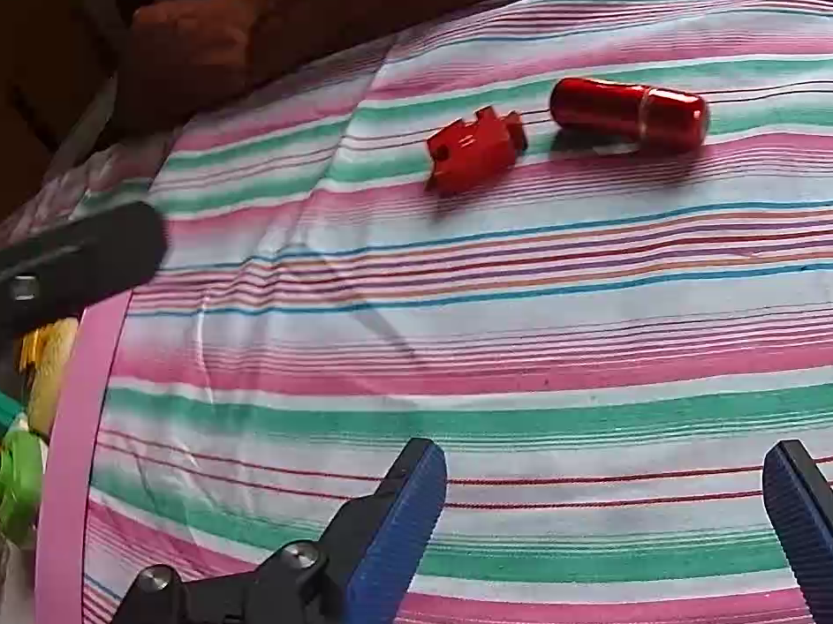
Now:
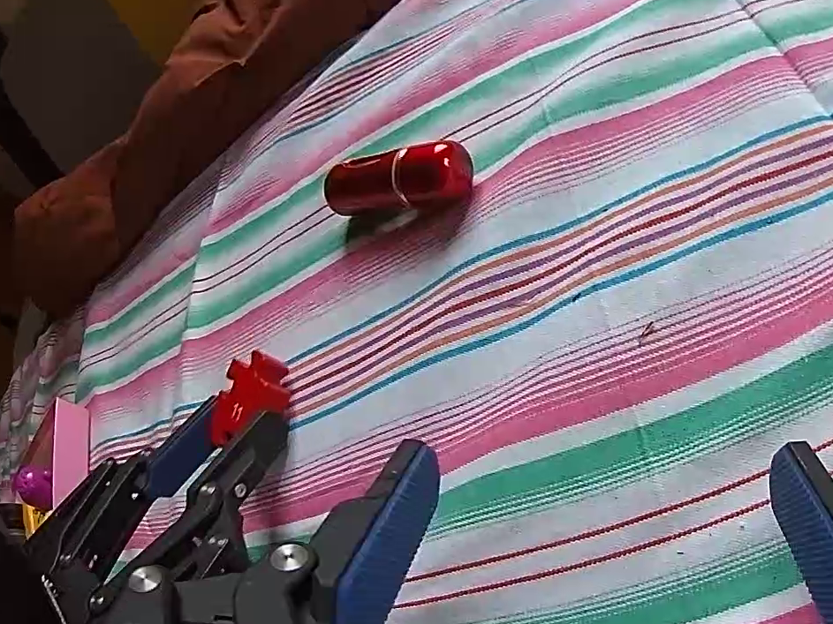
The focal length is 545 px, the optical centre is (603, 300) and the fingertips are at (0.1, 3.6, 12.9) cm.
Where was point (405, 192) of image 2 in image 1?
[647, 125]
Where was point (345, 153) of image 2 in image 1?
[560, 74]
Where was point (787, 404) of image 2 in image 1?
out of view
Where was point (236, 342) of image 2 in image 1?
[389, 206]
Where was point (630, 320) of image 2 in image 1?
out of view
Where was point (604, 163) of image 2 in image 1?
[826, 168]
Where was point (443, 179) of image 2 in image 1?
[687, 128]
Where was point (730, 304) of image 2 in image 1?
out of view
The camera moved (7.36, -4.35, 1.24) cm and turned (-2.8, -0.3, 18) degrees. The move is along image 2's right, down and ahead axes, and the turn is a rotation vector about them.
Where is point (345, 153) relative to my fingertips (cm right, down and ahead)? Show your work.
Match in image 1: (560, 74)
Lens distortion: too large to triangulate
Estimated depth ≈ 25.5 cm
Right of the camera ≈ -13.5 cm
Down from the camera ≈ -7.8 cm
From the fingertips = (right, down, depth) - fingertips = (-13.5, -7.8, 25.5) - (0.1, 3.6, 12.9) = (-13.6, -11.4, 12.6) cm
Between the fingers? no
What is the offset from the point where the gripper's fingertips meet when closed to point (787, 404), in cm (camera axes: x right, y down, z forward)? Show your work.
Match in image 1: out of view, so can't triangulate
Estimated depth ≈ 14.1 cm
Right of the camera ≈ 5.0 cm
Down from the camera ≈ 2.8 cm
From the fingertips = (right, down, depth) - fingertips = (5.0, 2.8, 14.1) - (0.1, 3.6, 12.9) = (4.9, -0.8, 1.2) cm
Between the fingers? maybe
